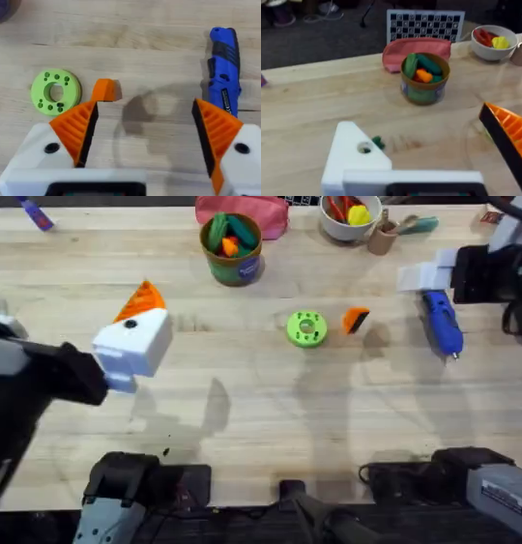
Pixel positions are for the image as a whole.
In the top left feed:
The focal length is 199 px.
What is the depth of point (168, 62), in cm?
37.8
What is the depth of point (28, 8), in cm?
39.7
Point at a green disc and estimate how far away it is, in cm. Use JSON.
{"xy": [55, 91], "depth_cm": 38.4}
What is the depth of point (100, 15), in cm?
38.9
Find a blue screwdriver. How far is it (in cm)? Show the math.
Location: (224, 59)
Endpoints: (209, 72), (239, 72)
Apparent size = 239 - 209 = 30 px
True size ≈ 4.9 cm
Depth = focal length × true size / apparent size = 199 × 4.9 / 30 = 32.5 cm
